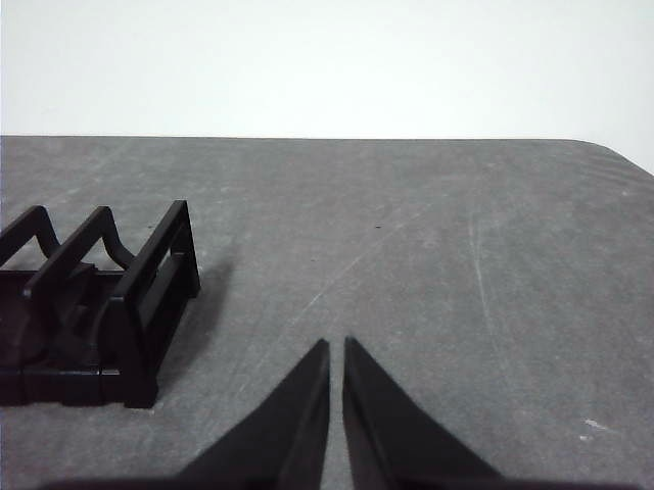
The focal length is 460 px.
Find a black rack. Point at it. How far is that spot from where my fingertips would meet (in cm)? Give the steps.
Where the fingertips would meet: at (338, 354), depth: about 12.3 cm
Black rack: at (87, 332), depth: about 29.8 cm
Ahead = object depth - fingertip depth = 29.8 - 12.3 = 17.5 cm
Right of the fingertips: about -16.0 cm
Down from the fingertips: about 2.7 cm
Total distance = sqrt(ahead^2 + right^2 + down^2) = sqrt(17.5^2 + (-16.0)^2 + 2.7^2) = 23.9 cm
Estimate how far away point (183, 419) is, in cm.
26.3
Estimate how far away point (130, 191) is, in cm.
53.3
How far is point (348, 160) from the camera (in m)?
0.641
